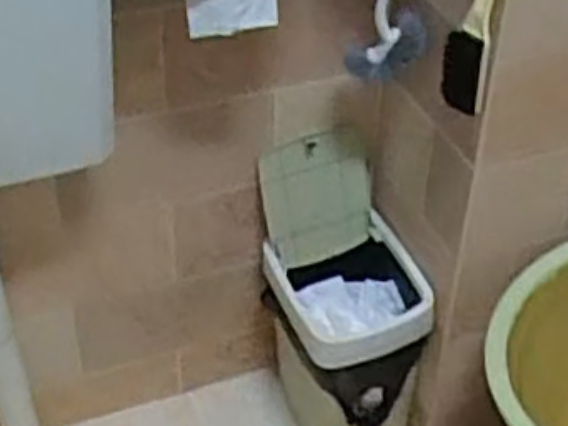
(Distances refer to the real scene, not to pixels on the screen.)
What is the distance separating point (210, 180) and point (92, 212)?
0.535 feet

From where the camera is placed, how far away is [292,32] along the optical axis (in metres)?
1.223

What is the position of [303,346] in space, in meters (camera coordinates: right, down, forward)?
(0.026, 0.177, 1.325)

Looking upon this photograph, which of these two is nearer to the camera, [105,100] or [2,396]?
[105,100]

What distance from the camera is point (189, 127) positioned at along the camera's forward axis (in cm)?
123.0

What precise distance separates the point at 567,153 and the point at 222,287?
53.3cm

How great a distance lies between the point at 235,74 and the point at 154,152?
148 millimetres

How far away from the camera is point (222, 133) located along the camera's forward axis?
4.127 feet

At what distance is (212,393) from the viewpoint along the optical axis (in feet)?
5.139

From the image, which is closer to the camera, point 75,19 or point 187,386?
point 75,19

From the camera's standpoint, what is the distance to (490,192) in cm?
121.3

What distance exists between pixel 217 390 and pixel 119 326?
22.5 cm

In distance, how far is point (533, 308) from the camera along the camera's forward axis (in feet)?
4.178

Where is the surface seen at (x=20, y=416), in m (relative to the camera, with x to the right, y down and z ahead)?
(-0.385, 0.296, 1.439)

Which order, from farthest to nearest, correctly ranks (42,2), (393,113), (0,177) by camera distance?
(393,113) > (0,177) > (42,2)

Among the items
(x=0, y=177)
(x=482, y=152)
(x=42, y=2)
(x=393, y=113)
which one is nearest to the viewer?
(x=42, y=2)

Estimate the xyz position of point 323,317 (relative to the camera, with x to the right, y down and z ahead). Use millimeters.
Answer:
(55, 144, 1386)

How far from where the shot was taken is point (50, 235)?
1262 mm

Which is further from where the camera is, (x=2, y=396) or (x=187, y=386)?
(x=187, y=386)

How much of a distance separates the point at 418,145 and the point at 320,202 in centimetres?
16.0

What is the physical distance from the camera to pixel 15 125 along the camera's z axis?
3.359 feet

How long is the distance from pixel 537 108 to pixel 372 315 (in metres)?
0.402

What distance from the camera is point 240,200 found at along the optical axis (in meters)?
1.351
